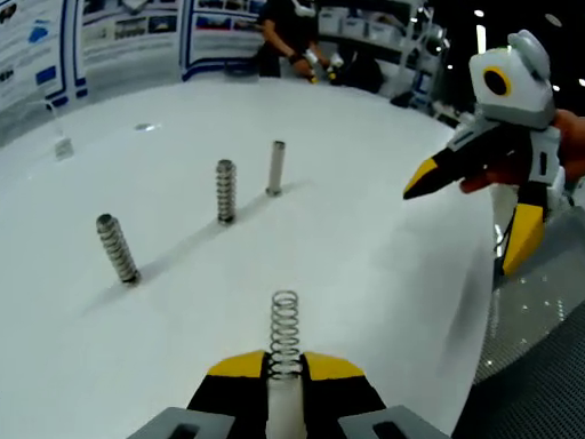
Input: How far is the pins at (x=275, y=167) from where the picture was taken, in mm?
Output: 235 mm
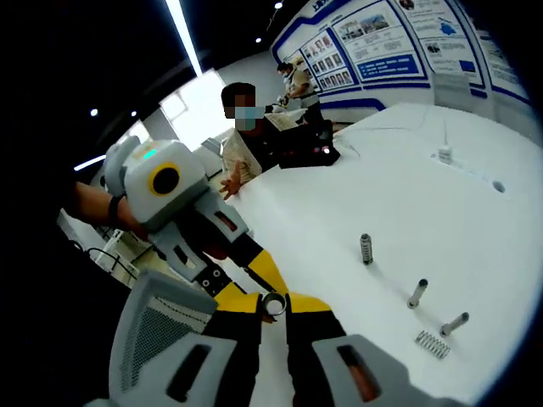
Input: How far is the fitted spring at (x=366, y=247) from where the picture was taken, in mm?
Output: 207 mm
